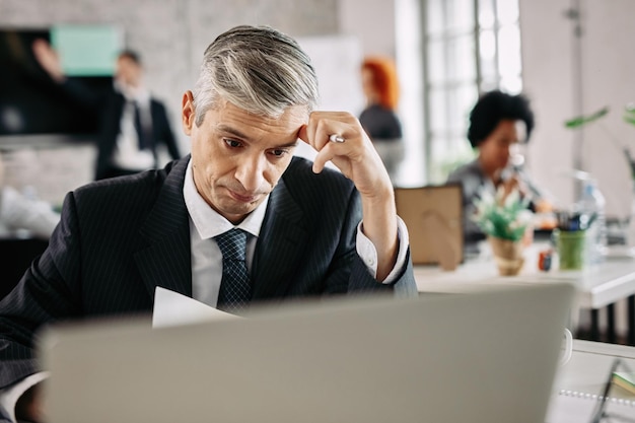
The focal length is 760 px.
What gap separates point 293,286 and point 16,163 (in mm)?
5429

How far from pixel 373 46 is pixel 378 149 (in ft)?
5.69

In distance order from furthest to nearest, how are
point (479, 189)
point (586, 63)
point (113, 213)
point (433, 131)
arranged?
point (433, 131)
point (586, 63)
point (479, 189)
point (113, 213)

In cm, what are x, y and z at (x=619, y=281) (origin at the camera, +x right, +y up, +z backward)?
(93, -22, -233)

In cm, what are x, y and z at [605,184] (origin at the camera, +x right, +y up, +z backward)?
(171, 16, -451)

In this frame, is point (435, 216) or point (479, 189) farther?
point (479, 189)

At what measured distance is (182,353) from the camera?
55cm

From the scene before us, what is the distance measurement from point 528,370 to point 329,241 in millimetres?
752

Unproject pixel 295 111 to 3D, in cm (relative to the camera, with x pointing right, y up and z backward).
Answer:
(-4, 16, -123)

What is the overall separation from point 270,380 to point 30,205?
305 centimetres

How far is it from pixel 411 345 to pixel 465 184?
8.62ft

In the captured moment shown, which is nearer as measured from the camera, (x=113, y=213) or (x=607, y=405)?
(x=607, y=405)

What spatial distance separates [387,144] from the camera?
18.0ft

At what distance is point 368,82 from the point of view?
5.31 meters

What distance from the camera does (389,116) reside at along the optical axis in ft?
17.5

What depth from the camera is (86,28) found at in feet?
20.9

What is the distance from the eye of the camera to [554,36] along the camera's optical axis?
4879 mm

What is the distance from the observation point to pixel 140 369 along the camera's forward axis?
547 millimetres

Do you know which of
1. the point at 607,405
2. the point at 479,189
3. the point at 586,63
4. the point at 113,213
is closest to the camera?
the point at 607,405

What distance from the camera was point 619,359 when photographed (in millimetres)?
1294

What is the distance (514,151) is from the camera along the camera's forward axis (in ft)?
11.1

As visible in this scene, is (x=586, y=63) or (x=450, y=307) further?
(x=586, y=63)

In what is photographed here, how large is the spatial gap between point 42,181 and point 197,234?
532cm
